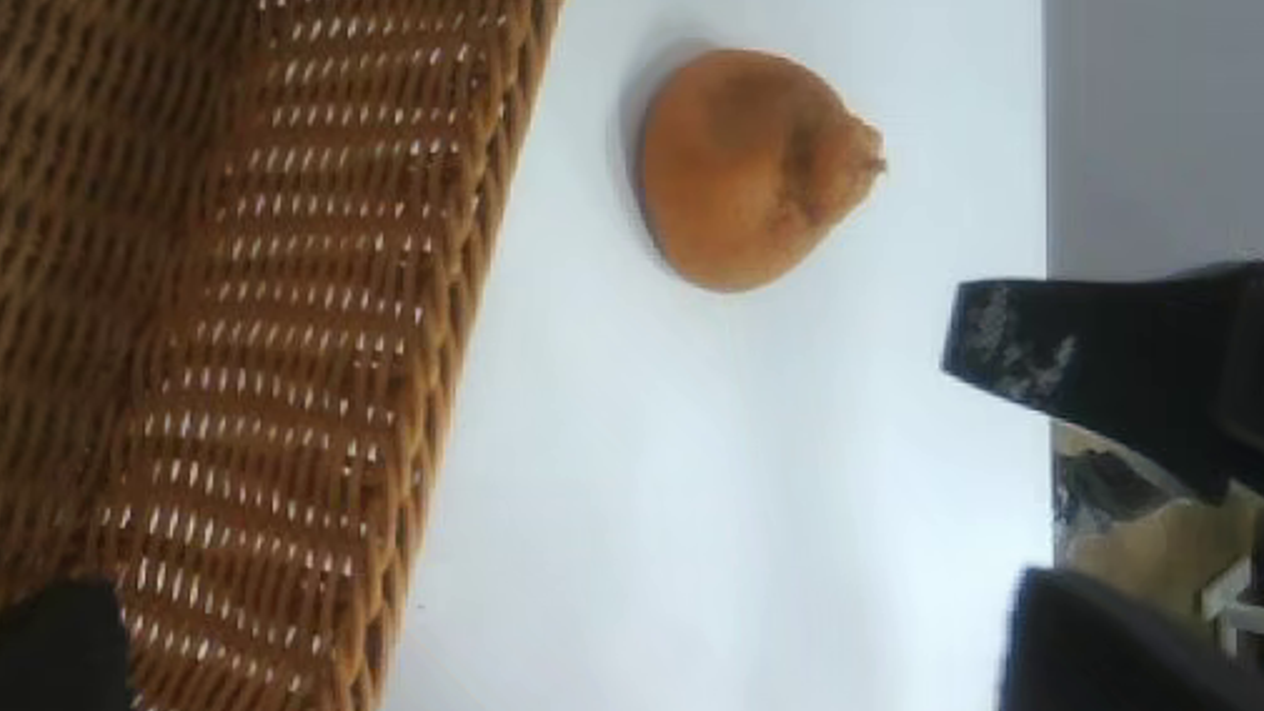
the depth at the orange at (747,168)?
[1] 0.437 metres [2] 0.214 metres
[1] 0.437 metres
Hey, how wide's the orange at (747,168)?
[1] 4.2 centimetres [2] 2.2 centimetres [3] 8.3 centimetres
[3] 8.3 centimetres
